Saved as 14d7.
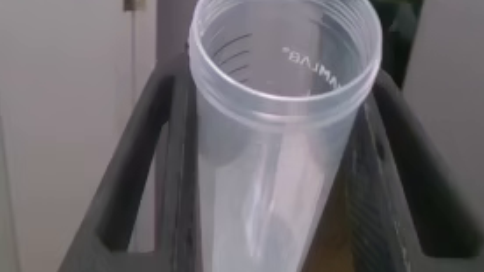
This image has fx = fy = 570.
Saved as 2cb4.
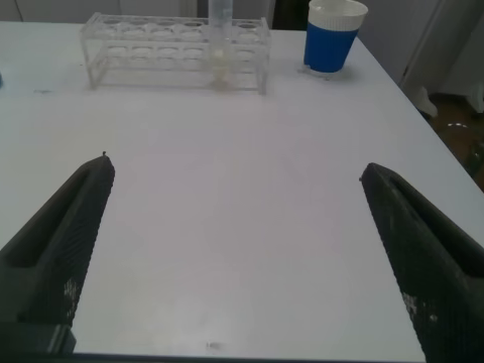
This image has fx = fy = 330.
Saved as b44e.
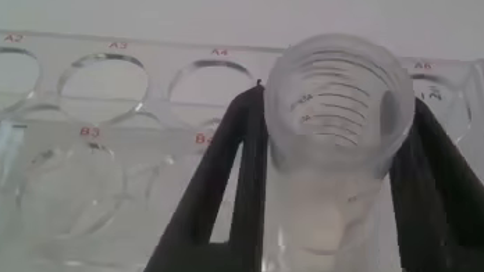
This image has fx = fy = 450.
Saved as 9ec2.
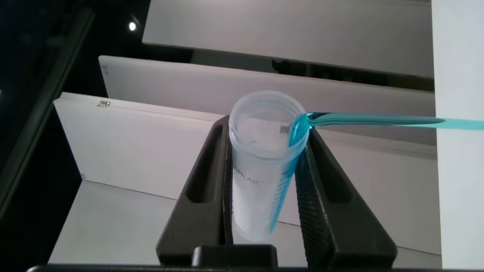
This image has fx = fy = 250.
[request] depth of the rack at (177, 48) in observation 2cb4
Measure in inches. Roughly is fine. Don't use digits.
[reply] Sixteen inches.
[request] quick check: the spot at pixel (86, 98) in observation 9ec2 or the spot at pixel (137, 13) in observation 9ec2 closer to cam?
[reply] The spot at pixel (86, 98) in observation 9ec2.
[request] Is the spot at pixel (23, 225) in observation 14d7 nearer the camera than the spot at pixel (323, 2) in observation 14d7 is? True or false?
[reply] False.
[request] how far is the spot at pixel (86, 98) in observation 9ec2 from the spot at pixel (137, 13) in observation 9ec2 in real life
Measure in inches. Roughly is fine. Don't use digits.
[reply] Fifty-seven inches.
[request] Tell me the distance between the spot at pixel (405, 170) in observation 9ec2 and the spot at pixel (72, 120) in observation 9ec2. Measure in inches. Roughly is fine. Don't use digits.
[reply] Forty-eight inches.
